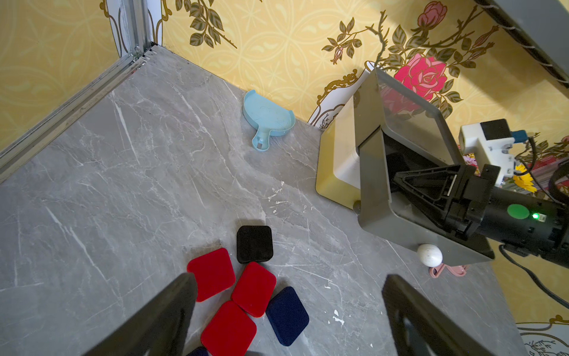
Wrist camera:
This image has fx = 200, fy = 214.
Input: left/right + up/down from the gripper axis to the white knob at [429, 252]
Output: Right: 194 mm, down: 124 mm
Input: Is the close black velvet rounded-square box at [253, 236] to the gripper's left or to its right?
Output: Left
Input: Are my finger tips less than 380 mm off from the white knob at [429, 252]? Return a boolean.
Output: True
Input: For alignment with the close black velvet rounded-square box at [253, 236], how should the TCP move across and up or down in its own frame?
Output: Left: 55 mm, down: 155 mm
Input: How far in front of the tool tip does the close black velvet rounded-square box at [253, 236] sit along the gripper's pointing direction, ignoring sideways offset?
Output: 193 mm
